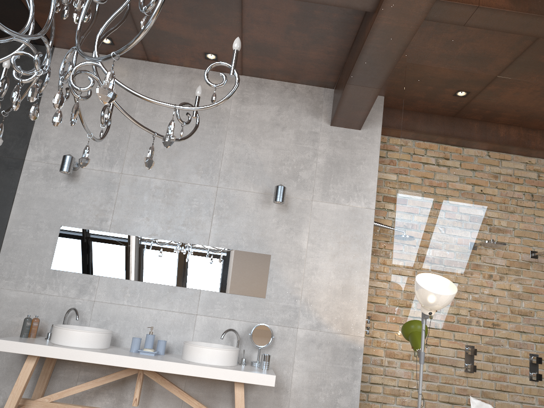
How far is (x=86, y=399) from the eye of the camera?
149 inches

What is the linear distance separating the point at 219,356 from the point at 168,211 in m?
1.36

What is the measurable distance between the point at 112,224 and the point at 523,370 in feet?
11.3

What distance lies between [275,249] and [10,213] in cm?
232

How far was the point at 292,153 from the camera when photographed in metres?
4.37

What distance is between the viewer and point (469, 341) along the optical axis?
3.45 m

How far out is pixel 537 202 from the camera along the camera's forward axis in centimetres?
373

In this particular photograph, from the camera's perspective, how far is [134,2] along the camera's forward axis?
3630mm

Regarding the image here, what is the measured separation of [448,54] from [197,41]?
2.07 metres

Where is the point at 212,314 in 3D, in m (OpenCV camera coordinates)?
(-0.50, 0.94, 4.00)

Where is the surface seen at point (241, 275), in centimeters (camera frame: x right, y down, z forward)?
(-26, 62, 408)

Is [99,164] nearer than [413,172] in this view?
No

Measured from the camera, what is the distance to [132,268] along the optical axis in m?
4.04

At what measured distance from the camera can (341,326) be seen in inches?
159

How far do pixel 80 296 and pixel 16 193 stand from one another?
108 cm

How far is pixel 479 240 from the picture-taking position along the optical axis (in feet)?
11.9

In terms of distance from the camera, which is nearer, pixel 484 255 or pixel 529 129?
pixel 484 255

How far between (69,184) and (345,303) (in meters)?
2.65

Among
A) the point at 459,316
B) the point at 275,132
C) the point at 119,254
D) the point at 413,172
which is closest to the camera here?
the point at 459,316

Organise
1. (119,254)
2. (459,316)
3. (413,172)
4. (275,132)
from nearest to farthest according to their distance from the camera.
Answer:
(459,316) < (413,172) < (119,254) < (275,132)

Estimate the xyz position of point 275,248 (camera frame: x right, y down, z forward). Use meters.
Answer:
(0.03, 0.39, 4.16)

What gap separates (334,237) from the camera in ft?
13.8

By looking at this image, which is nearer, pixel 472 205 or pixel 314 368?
pixel 472 205
